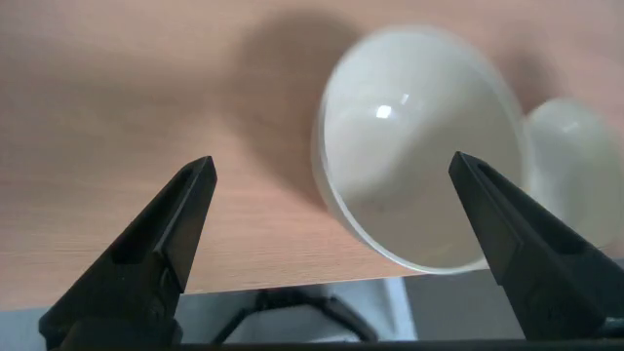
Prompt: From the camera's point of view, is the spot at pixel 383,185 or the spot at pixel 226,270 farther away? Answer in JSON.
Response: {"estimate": "spot at pixel 383,185"}

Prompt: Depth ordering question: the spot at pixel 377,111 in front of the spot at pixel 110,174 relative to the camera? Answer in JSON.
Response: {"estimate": false}

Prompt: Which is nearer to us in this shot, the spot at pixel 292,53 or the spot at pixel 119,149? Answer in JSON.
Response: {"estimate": "spot at pixel 119,149"}

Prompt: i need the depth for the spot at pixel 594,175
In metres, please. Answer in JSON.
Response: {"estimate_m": 0.319}

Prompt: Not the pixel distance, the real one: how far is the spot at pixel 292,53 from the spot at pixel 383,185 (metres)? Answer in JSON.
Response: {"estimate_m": 0.112}

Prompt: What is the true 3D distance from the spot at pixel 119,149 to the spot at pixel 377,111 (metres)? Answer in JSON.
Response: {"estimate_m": 0.164}

